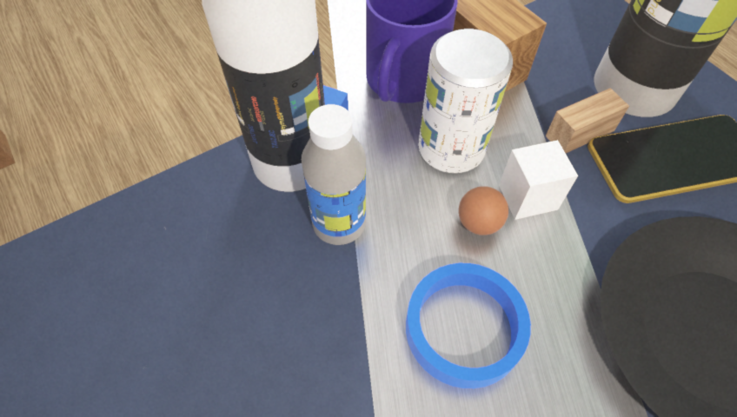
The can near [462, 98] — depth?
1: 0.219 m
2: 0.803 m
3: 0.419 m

3: 0.419 m

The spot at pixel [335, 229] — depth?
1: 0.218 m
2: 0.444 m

2: 0.444 m

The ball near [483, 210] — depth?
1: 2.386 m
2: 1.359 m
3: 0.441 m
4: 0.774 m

3: 0.441 m

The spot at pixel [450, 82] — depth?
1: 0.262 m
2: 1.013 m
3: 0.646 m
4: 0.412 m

4: 0.412 m

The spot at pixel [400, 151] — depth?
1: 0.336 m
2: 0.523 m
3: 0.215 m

2: 0.523 m

